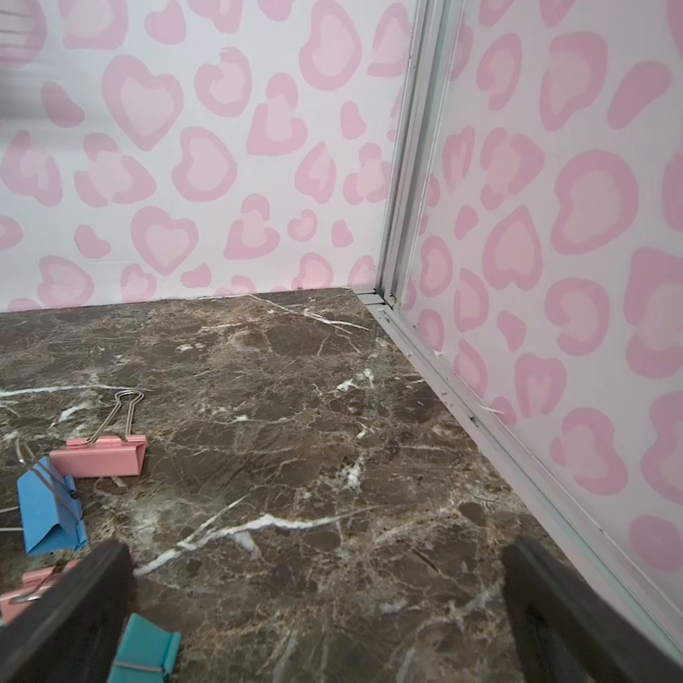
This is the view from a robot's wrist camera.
- How far should the hand move laterally to line up with the pink clip at pixel <112, 456>, in cm? Answer in a sentence.
- The left/right gap between the gripper fingers and the pink clip at pixel <112, 456> measures 12.8 cm left.
- How far in front of the tool tip does the pink clip at pixel <112, 456> sit along the gripper's axis, ignoring sideways offset, in cm? Answer in a sentence.
- The fingertips would come level with the pink clip at pixel <112, 456> after a forward move of 12.4 cm.
